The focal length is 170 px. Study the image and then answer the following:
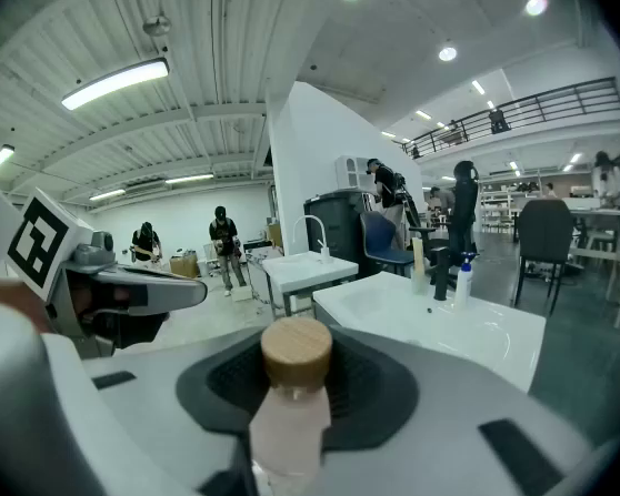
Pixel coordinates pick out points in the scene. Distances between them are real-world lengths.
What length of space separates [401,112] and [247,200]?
19.456 feet

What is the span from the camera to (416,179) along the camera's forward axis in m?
3.77

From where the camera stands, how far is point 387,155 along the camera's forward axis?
3.25 m

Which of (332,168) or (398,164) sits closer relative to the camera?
(332,168)

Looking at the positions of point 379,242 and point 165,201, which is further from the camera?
point 165,201

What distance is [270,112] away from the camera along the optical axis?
60.63 inches

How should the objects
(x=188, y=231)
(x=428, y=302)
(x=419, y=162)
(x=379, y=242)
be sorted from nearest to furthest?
(x=428, y=302) < (x=379, y=242) < (x=188, y=231) < (x=419, y=162)

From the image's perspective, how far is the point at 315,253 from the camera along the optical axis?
1.44 m

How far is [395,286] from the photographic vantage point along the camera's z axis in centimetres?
65.4

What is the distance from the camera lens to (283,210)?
1.71 meters

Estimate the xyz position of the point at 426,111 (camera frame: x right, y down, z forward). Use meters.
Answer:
(4.237, -4.803, 4.321)

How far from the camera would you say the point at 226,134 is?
238.8 centimetres

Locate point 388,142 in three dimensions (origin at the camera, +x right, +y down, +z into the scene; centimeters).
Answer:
(182.2, -238.9, 328.9)

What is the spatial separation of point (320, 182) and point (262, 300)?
1985 millimetres

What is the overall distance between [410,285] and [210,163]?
397.8 centimetres

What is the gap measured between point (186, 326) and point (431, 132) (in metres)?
8.09

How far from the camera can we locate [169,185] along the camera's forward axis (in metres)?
3.53

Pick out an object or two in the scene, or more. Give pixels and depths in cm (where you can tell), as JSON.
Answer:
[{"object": "sink counter", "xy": [465, 327]}, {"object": "pale pink bottle", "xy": [293, 419]}, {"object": "round wooden cap", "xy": [296, 348], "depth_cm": 7.3}]
